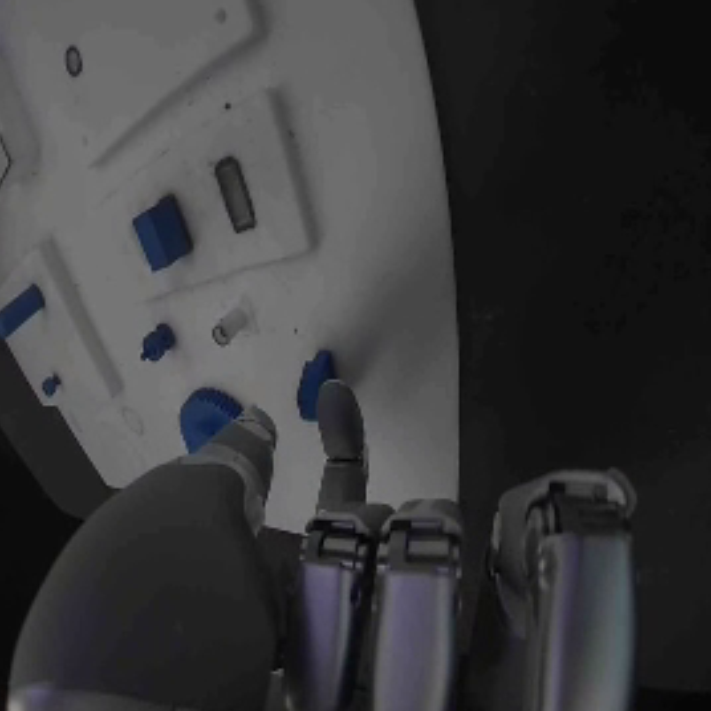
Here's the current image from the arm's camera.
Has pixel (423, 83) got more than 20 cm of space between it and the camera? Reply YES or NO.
NO

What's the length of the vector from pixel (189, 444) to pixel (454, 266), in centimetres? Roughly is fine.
18 cm

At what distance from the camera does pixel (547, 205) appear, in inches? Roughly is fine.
5 in

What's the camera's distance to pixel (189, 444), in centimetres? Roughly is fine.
22 cm

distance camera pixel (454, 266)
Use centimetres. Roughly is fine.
14 cm

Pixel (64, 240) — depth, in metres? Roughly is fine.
0.19 m

